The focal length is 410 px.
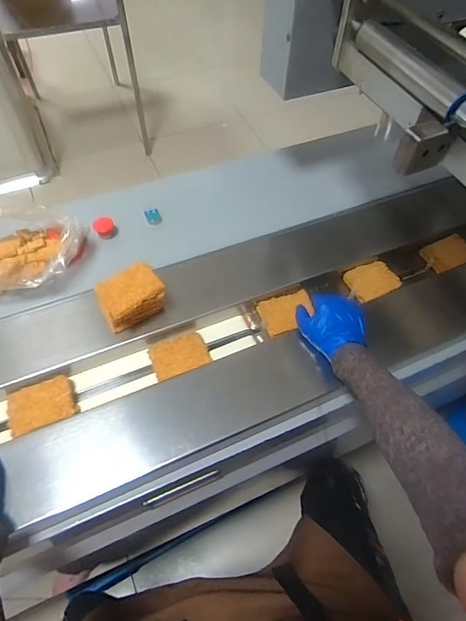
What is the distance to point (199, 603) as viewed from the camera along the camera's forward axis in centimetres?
67.8

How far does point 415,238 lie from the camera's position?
1031 mm

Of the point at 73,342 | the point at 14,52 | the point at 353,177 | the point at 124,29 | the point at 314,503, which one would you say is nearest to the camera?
the point at 73,342

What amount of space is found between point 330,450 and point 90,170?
1878 mm

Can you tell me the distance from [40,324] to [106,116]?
2.059 metres

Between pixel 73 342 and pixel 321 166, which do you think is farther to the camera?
pixel 321 166

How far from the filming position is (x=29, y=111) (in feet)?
7.879

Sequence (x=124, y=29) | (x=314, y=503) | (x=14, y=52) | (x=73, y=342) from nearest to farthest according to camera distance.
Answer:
1. (x=73, y=342)
2. (x=314, y=503)
3. (x=124, y=29)
4. (x=14, y=52)

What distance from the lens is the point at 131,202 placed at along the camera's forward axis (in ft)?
2.836

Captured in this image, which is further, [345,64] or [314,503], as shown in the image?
[314,503]

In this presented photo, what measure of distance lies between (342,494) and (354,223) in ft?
1.896

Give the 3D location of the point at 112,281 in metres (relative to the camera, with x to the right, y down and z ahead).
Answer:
(-0.186, -0.044, 0.643)

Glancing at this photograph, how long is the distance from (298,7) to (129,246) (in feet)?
1.675

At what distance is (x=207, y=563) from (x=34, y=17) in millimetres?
2355

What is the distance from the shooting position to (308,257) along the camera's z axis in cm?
104.8

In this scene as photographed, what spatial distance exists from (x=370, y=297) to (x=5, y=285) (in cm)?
64.1

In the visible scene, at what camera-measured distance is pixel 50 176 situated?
2091mm

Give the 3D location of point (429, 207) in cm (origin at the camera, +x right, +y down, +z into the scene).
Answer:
(46.1, -24.2, 95.6)

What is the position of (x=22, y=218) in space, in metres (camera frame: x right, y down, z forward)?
(-0.373, -0.164, 0.742)

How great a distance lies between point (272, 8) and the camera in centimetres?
66.7

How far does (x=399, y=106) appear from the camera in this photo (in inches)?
21.99

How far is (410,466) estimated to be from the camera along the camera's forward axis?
424 millimetres

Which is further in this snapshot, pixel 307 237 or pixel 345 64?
pixel 307 237
